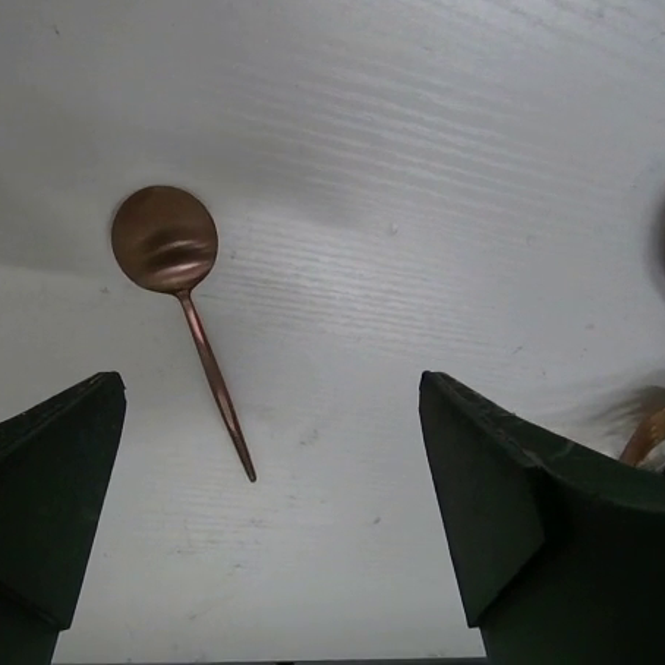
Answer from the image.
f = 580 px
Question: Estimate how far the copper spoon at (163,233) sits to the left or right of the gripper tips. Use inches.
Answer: 1.2 inches left.

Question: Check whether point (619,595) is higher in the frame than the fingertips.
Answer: No.

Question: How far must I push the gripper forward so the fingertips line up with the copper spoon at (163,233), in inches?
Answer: That'd be 1.6 inches.

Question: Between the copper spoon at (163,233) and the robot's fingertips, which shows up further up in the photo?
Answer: The copper spoon at (163,233) is further up in the photo.

